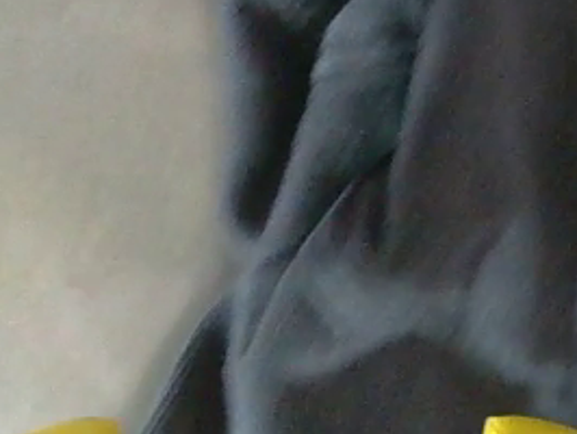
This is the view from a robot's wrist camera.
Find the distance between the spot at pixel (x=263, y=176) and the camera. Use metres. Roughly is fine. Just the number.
0.12
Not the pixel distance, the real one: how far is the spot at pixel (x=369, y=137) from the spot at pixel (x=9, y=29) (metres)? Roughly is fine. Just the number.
0.05
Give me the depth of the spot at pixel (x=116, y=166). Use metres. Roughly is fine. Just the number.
0.12
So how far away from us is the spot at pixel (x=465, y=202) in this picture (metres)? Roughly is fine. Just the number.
0.12
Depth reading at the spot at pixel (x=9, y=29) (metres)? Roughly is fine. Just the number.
0.11
